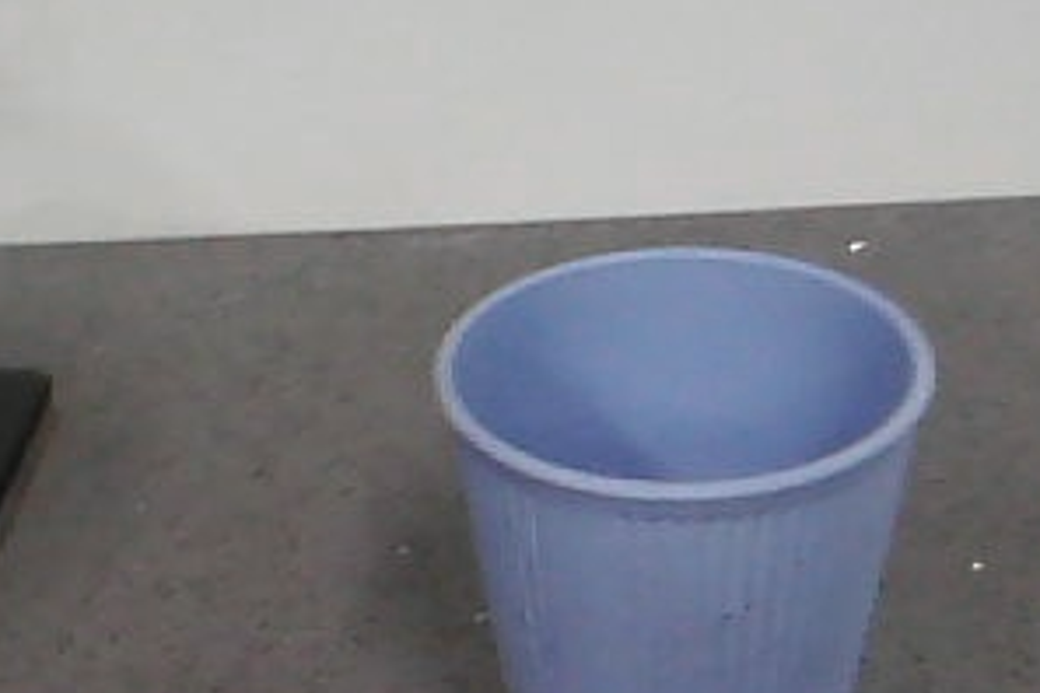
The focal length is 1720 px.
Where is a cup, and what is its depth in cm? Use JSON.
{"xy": [688, 421], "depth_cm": 32.4}
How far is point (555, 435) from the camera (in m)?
0.325
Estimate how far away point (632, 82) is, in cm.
54.7
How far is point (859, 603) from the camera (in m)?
0.288
